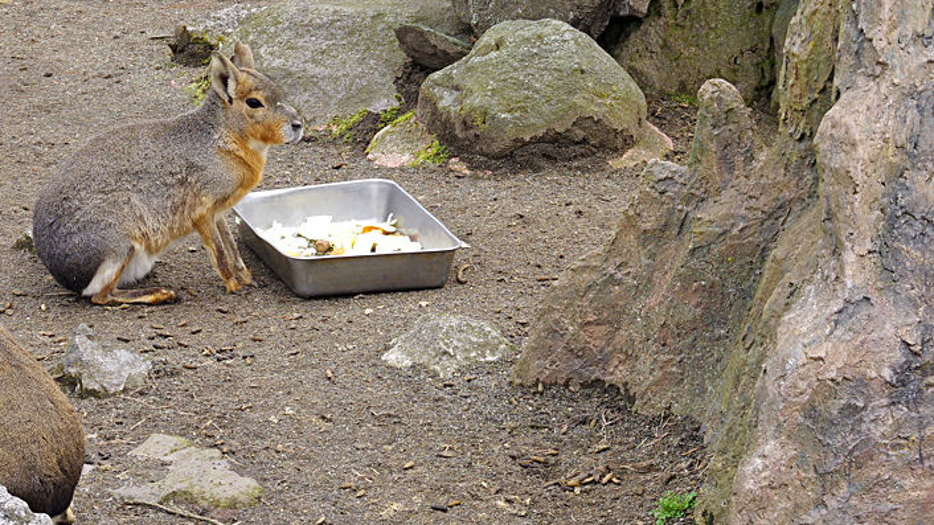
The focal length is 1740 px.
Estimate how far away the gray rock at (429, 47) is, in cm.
902.7
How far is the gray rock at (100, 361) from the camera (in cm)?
566.0
